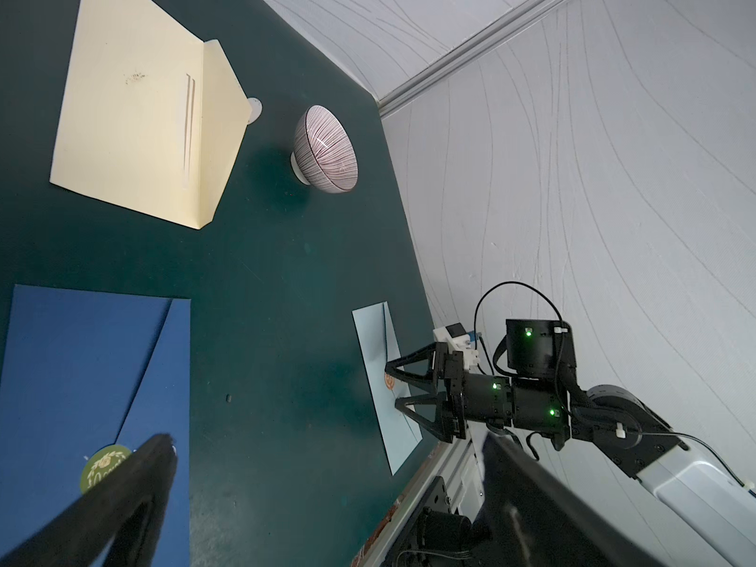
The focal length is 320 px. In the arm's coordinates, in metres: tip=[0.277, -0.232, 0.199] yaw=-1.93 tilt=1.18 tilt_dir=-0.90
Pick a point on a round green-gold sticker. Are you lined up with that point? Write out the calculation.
Round green-gold sticker: pixel (98, 463)
Spot straight below the gripper: (97, 444)
Offset right in the image: about 0.003 m
Offset up in the image: about -0.010 m
Image right, in the arm's axes = (cos(yaw), sin(yaw)) = (cos(-1.93), sin(-1.93)) = (-0.352, -0.936)
Image up, in the arm's axes = (-sin(yaw), cos(yaw)) = (0.936, -0.352)
Move = offset right * image right + offset up * image up = 0.003 * (-0.352, -0.936) + (-0.010) * (0.936, -0.352) = (-0.010, 0.001) m
Target = tip + move = (0.277, -0.232) + (-0.010, 0.001) = (0.267, -0.231) m
Length of the move = sqrt((-0.010)^2 + 0.001^2) = 0.010 m
Lined up (within 0.02 m)? 0.010 < 0.02, so yes
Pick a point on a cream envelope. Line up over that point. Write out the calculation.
Cream envelope: pixel (154, 103)
Spot straight below the gripper: (97, 444)
Offset right in the image: about -0.028 m (as if seen from straight overhead; perspective puts the point's pixel right of the landing spot)
Offset up in the image: about 0.265 m
Image right, in the arm's axes = (cos(yaw), sin(yaw)) = (cos(-1.93), sin(-1.93)) = (-0.352, -0.936)
Image up, in the arm's axes = (-sin(yaw), cos(yaw)) = (0.936, -0.352)
Move = offset right * image right + offset up * image up = -0.028 * (-0.352, -0.936) + 0.265 * (0.936, -0.352) = (0.258, -0.067) m
Target = tip + move = (0.277, -0.232) + (0.258, -0.067) = (0.535, -0.299) m
Length of the move = sqrt(0.258^2 + (-0.067)^2) = 0.267 m
Lined up already (within 0.02 m)? 0.267 >= 0.02, so no
